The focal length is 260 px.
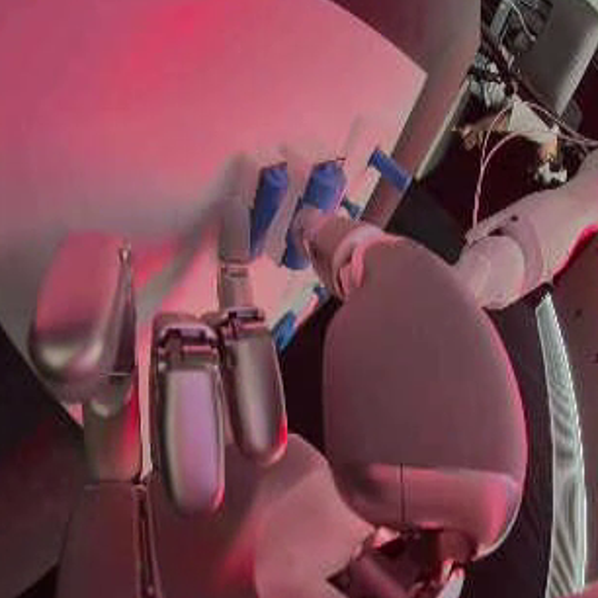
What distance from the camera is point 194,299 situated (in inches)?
5.96

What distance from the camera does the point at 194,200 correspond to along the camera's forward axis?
0.350 ft

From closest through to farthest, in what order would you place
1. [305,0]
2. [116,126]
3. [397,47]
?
1. [116,126]
2. [305,0]
3. [397,47]

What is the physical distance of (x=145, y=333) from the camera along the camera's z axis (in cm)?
12.9

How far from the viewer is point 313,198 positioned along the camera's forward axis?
0.474 feet

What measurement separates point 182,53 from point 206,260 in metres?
0.09

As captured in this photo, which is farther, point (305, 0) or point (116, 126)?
point (305, 0)

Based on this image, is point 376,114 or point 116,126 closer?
point 116,126

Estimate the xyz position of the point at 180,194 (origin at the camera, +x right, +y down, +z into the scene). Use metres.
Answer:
(-0.049, -0.035, 0.099)

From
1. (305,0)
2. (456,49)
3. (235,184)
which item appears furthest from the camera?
(456,49)

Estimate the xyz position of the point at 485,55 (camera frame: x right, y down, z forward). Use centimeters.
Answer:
(61.2, -60.9, 57.8)

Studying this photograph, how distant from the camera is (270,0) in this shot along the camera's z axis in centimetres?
7.3

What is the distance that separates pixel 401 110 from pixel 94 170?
290 mm

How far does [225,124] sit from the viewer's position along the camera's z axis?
9.5cm

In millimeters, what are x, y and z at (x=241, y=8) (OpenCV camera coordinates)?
(-19, -81, 68)

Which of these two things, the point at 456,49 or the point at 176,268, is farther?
the point at 456,49

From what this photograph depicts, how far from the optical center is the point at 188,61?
0.07 meters

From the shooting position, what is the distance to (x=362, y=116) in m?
0.18

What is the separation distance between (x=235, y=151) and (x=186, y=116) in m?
0.03

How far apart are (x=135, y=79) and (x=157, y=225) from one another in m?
0.05

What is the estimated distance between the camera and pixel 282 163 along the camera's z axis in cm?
12.1

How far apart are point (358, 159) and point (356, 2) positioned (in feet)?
0.40
